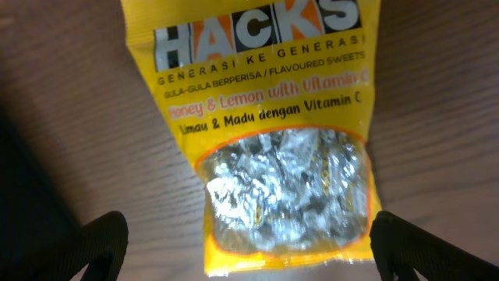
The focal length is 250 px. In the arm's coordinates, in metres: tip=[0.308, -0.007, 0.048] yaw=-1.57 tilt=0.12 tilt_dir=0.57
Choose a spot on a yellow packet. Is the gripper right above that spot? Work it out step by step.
Yellow packet: at (257, 65)
Where the gripper would land: (250, 195)
Offset right in the picture ≈ 0.002 m
Offset up in the picture ≈ 0.059 m
Picture right, in the arm's axes = (cos(yaw), sin(yaw)) = (cos(-1.57), sin(-1.57)) = (0.001, -1.000)
Picture up, in the arm's axes = (-sin(yaw), cos(yaw)) = (1.000, 0.001)
Move = offset right × picture right + offset up × picture up = 0.002 × (0.001, -1.000) + 0.059 × (1.000, 0.001) = (0.059, -0.002) m
Goal = tip + move = (0.308, -0.007) + (0.059, -0.002) = (0.367, -0.009) m
Distance to move = √(0.059² + (-0.002)²) = 0.059 m
Lined up (within 0.02 m)? 0.059 ≥ 0.02, so no
